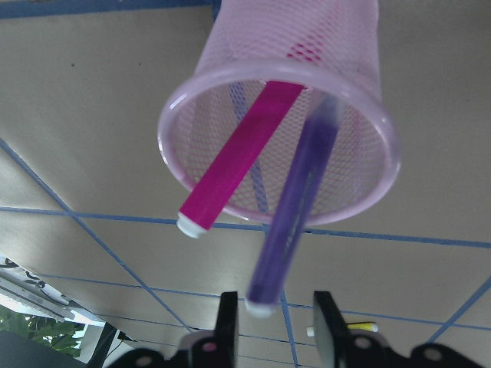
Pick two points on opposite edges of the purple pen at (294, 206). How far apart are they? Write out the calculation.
Physical size: about 1.3 cm
Endpoints: (279, 201), (309, 211)
Size in the image = sqrt((309 - 279)^2 + (211 - 201)^2) = 32 px
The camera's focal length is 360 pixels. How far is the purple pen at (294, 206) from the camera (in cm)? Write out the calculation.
Distance from the camera = focal length * physical size / size in the image = 360 * 1.3 / 32 = 14.6 cm
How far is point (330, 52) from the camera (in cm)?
11.6
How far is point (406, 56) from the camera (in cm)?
19.4
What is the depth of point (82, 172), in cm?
34.8
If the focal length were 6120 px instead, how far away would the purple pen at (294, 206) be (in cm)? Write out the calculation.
Distance from the camera = focal length * physical size / size in the image = 6120 * 1.3 / 32 = 248.6 cm
